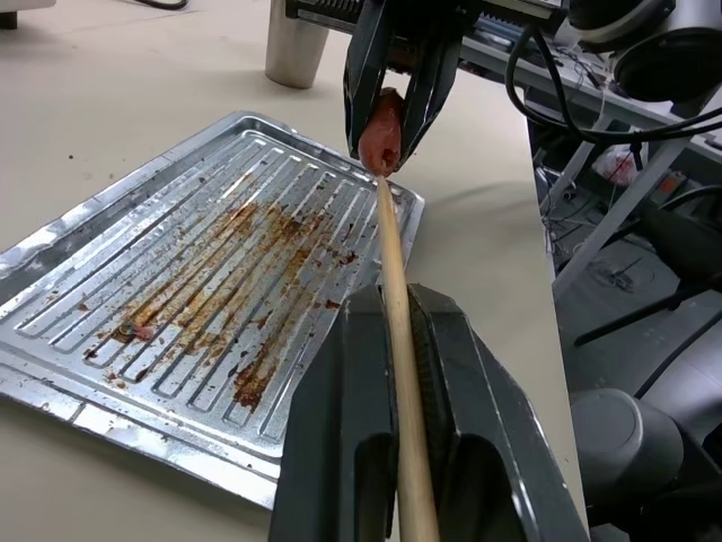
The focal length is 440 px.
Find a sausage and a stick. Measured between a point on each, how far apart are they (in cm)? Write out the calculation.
Sausage: at (379, 143), depth ~ 16.5 cm
Stick: at (417, 510), depth ~ 6.1 cm
Gap across the image ~ 8.2 cm
Depth gap = 16.5 - 6.1 = 10.4 cm
Total distance = sqrt(gap across the image**2 + depth gap**2) = sqrt(8.2**2 + 10.4**2) = 13.2 cm
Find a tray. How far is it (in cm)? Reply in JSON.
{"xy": [169, 311], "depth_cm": 17.9}
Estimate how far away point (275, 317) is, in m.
0.192
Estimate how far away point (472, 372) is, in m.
0.067
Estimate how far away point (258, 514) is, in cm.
13.0
